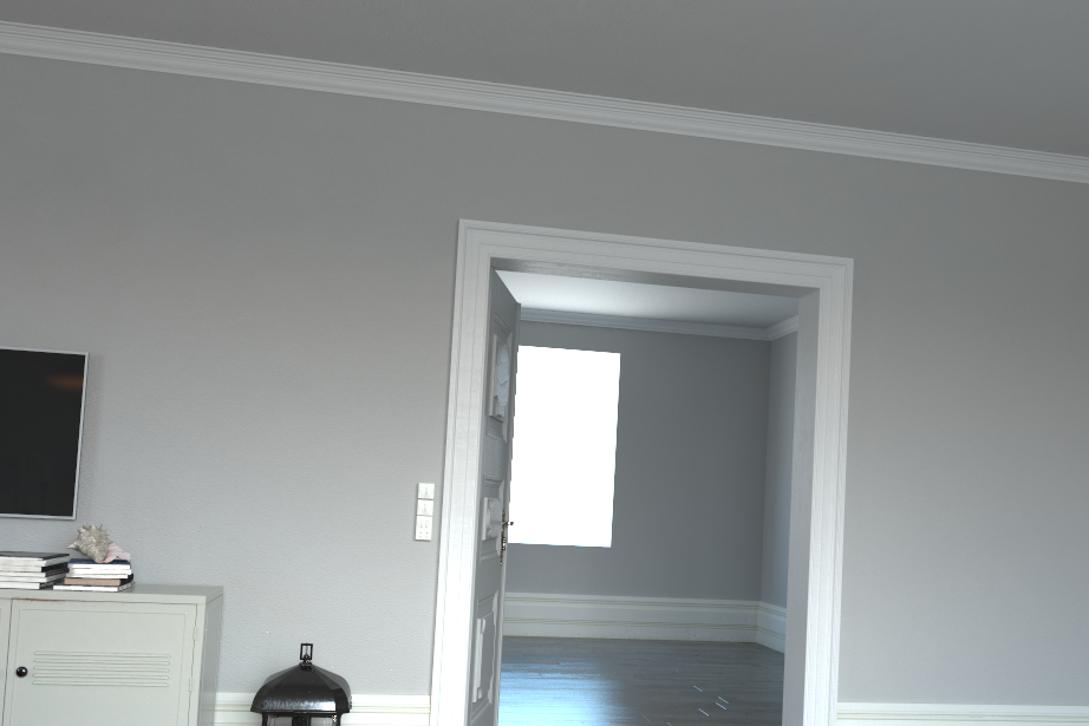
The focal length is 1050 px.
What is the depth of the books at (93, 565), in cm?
348.7
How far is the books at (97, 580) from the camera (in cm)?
350.1
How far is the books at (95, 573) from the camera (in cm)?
348.8
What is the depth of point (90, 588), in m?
3.475
